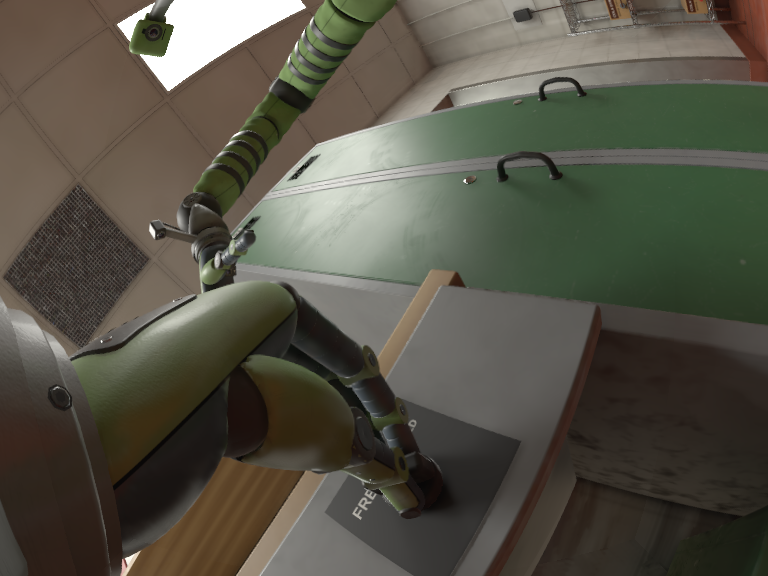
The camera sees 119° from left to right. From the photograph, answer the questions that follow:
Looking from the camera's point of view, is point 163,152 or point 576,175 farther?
point 163,152

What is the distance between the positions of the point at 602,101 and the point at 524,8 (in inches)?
101.05

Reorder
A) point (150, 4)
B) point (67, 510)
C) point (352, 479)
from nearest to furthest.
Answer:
1. point (67, 510)
2. point (352, 479)
3. point (150, 4)

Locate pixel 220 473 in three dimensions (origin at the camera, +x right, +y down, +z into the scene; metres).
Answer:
(-0.380, 0.431, 0.731)

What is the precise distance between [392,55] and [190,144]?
1949 mm

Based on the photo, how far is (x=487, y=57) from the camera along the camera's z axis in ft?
8.67

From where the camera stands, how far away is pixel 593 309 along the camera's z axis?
0.655 ft

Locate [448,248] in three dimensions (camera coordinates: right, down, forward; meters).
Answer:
(0.088, -0.054, 0.501)

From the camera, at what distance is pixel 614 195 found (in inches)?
15.86

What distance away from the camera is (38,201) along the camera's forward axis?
120.2 cm

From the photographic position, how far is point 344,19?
1.613 ft

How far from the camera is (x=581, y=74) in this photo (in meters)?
1.74

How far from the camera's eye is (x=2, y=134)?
983mm

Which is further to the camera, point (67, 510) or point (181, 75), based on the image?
point (181, 75)

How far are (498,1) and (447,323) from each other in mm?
3229

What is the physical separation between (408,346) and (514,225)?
28.6cm

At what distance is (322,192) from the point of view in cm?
89.1

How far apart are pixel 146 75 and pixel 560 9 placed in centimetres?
289.1

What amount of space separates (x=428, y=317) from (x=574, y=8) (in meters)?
3.11

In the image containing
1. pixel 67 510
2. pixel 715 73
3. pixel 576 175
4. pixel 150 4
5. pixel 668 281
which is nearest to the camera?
pixel 67 510

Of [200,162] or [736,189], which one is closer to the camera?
[736,189]

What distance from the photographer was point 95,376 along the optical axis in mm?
49

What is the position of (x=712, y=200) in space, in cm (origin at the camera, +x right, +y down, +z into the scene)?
(39.1, -10.4, 31.0)
